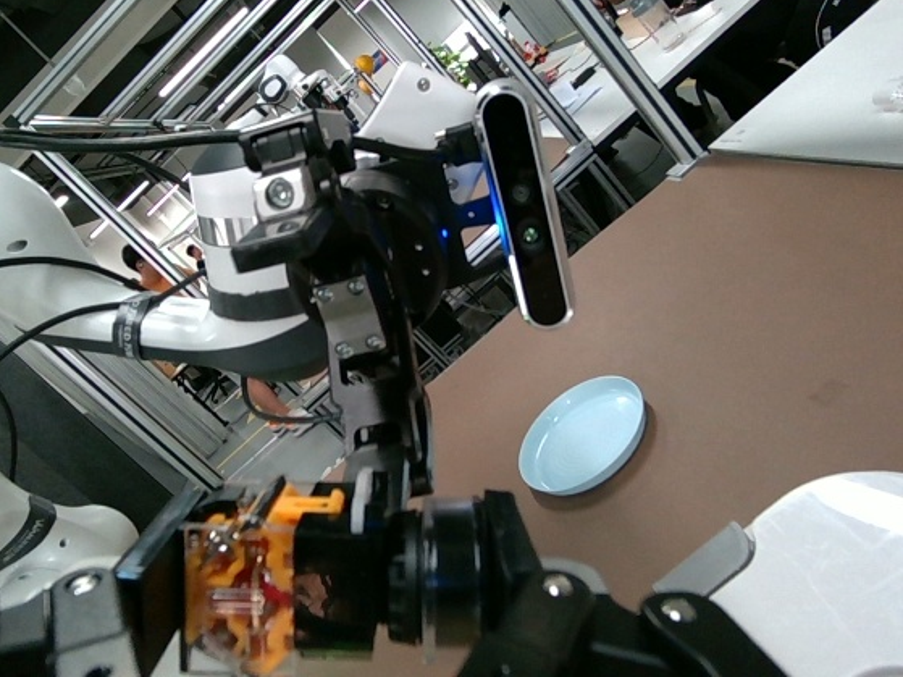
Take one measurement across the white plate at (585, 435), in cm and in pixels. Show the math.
True size ≈ 18.1 cm
Opposite edges: (533, 487), (636, 384)
Size in pixels = sqrt((636 - 533)^2 + (487 - 384)^2) = 146 px
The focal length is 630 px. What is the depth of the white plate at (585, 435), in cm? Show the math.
Depth = focal length * true size / size in pixels = 630 * 18.1 / 146 = 78.1 cm
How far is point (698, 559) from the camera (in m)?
0.36
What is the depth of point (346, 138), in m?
0.27
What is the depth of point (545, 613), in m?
0.10
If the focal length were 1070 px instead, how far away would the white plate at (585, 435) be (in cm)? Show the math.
Depth = focal length * true size / size in pixels = 1070 * 18.1 / 146 = 132.7 cm
